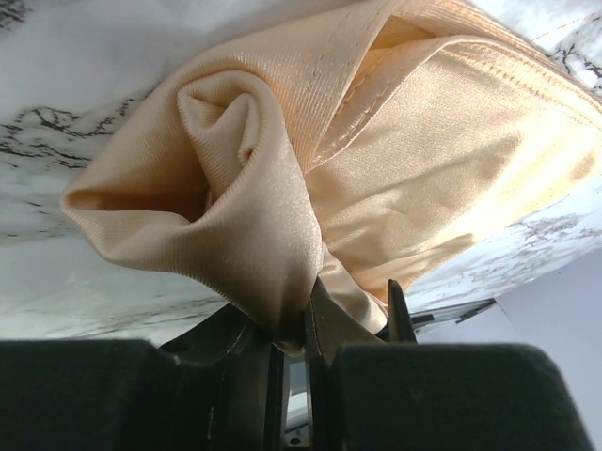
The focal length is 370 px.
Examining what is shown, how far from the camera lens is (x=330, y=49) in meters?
0.074

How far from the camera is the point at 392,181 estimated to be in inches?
5.19

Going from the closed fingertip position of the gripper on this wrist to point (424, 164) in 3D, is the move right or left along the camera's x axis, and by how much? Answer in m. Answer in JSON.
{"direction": "right", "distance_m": 0.049}

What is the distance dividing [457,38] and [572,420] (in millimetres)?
81

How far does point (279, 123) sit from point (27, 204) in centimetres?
6.5

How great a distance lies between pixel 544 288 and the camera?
63.0cm

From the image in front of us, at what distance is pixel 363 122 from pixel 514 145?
75mm

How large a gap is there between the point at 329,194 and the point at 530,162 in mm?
95

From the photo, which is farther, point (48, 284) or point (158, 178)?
point (48, 284)

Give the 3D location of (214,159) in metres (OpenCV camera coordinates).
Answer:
(-0.020, -0.016, 0.081)

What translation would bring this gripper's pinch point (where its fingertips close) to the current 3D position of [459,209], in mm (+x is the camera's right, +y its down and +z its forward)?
(76, -28, 15)

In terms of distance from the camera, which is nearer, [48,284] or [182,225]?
[182,225]

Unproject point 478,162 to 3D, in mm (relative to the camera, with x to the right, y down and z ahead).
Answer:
(66, -26, 138)

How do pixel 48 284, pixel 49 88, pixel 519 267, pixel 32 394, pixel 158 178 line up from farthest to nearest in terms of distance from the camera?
1. pixel 519 267
2. pixel 48 284
3. pixel 158 178
4. pixel 49 88
5. pixel 32 394

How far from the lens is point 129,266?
0.084 m

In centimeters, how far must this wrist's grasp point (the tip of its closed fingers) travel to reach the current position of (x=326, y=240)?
2.4

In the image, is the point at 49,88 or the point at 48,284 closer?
the point at 49,88

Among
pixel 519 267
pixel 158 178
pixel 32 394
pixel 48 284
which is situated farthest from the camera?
pixel 519 267

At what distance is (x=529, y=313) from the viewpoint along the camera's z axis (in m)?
0.647

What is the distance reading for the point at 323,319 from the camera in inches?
3.57

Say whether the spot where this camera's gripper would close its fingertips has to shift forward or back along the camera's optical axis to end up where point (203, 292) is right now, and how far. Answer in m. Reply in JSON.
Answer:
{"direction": "forward", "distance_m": 0.027}

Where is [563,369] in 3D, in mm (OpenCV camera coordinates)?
(435, 234, 608)

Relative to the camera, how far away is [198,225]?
8.2cm

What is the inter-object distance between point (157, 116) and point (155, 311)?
126 mm

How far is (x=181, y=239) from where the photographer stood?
0.268 feet

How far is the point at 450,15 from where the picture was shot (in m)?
0.079

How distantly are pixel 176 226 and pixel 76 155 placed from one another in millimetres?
27
